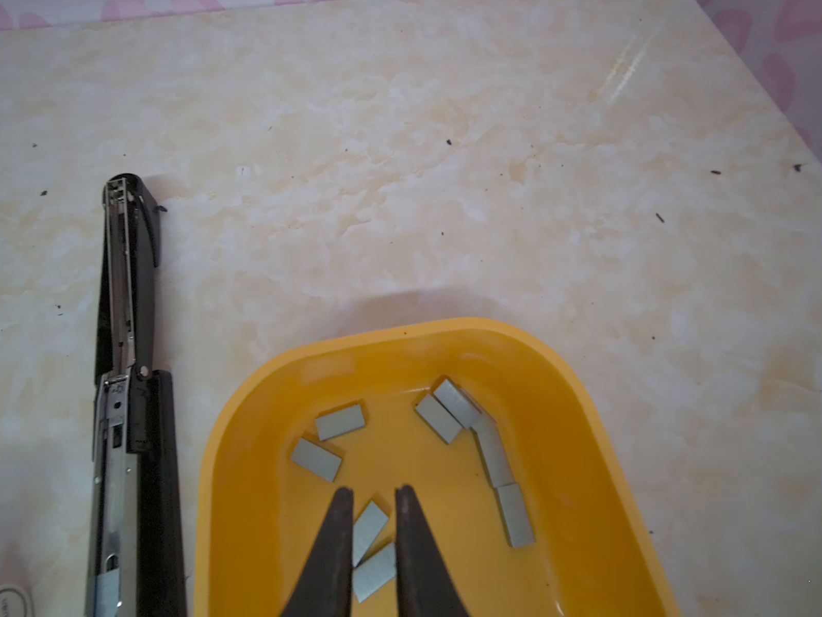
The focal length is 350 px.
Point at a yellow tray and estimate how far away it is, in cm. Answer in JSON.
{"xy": [589, 568], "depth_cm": 15.4}
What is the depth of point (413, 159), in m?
0.285
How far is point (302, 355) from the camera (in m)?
0.155
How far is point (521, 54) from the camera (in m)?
0.332
